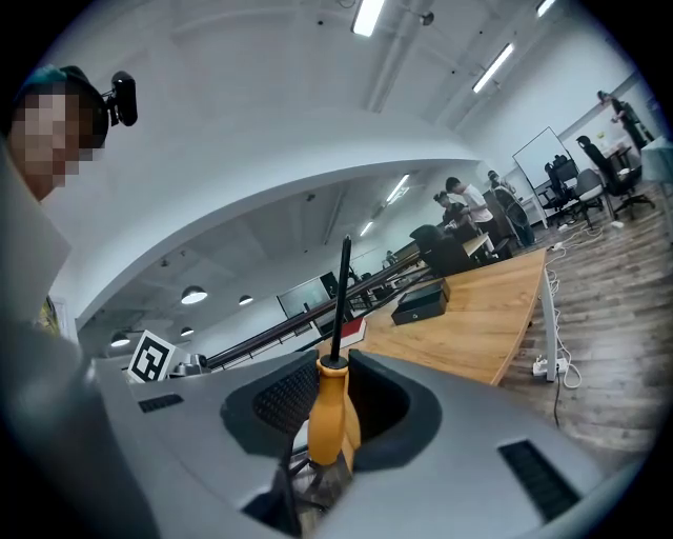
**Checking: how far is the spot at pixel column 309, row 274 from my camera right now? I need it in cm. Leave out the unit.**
593.6

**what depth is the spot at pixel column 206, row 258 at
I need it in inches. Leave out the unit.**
131.6

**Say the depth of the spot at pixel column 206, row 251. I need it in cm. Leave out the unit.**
312.9

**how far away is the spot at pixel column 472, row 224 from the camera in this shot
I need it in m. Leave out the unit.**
2.045

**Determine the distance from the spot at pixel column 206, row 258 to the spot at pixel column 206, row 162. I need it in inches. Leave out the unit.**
123.1

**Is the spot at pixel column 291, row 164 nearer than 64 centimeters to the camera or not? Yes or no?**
no

